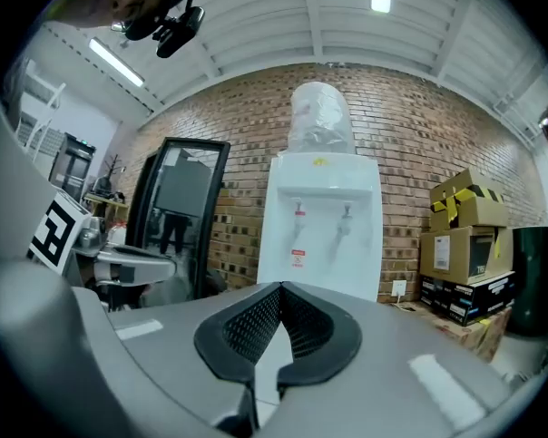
Q: Depth ordering question: the surface at <404, 221> in front of the dispenser at pixel <323, 230> relative to the camera?
A: No.
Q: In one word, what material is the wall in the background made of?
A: Brick
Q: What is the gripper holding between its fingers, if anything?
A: The gripper isn't holding anything.
Q: What is the depth value of the surface at <380, 157>?
A: 65.5 centimetres.
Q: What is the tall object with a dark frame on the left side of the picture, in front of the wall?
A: It is a mirror with a dark frame.
